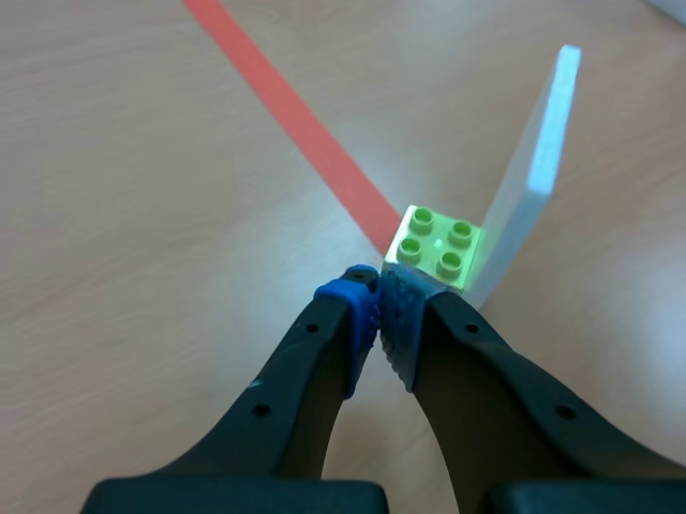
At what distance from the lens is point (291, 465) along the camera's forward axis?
2.40 inches

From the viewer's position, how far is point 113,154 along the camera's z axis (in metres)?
0.187

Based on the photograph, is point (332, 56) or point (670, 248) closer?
point (670, 248)

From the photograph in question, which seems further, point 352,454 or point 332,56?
point 332,56

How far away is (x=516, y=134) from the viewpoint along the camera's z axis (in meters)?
0.218

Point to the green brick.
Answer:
(438, 246)

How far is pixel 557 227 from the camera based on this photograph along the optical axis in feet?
0.624

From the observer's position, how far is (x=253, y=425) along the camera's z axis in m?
0.062

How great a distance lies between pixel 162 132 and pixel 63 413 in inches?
4.98

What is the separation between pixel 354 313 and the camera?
0.103 metres

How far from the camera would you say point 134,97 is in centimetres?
20.5

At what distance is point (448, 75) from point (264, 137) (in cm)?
11.2

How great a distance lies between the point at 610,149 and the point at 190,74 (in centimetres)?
22.3

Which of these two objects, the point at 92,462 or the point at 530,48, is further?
the point at 530,48

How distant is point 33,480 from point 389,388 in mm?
114

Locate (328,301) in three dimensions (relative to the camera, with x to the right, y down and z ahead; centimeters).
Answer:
(-0.4, 0.9, 10.1)

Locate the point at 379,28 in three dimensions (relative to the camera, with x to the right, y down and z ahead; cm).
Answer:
(2.0, -14.2, 25.1)

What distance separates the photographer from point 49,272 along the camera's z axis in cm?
15.8
